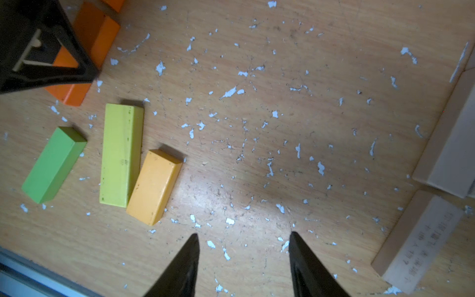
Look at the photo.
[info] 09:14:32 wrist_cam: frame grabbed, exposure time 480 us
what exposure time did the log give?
480 us
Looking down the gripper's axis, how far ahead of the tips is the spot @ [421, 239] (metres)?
0.024 meters in the pointing direction.
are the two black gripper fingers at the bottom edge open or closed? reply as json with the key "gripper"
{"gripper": "open"}
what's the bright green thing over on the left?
a rectangular block
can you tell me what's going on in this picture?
a gripper is over a wooden surface scattered with little pale flecks, with colored blocks on the left, pale blocks on the right and a dark object in the top left corner.
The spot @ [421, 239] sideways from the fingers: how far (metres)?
0.141 meters right or so.
